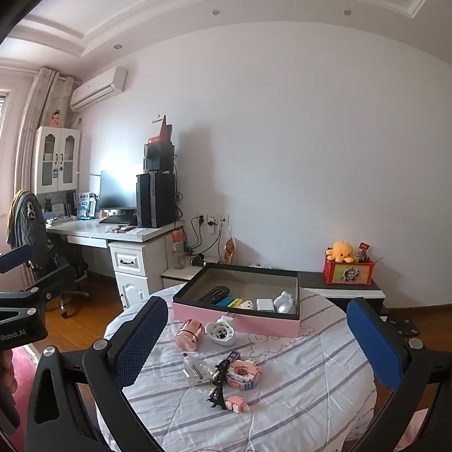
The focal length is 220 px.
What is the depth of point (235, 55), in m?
1.27
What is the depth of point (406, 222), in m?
1.37
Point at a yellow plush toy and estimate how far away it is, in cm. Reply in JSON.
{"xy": [341, 251], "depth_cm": 130.2}
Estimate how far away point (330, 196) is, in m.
1.43
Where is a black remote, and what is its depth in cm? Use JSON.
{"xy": [218, 292], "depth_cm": 54.3}
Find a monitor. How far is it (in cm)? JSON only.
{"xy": [117, 185], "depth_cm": 148.0}
